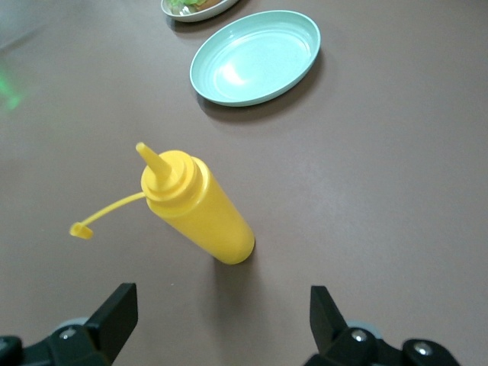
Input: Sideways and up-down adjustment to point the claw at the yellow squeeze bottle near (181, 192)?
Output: Adjust 2.8 cm to the left and 5.3 cm up.
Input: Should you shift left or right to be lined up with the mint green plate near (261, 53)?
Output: Confirmed: right.
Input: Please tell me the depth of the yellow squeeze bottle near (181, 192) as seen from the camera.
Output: It's roughly 17.9 cm from the lens.
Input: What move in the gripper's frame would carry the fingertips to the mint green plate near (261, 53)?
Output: Using the gripper's own axes, the move from the fingertips to the mint green plate near (261, 53) is 3.9 cm to the right, 22.7 cm up and 31.9 cm forward.
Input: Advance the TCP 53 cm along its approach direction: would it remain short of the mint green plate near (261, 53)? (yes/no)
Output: No.
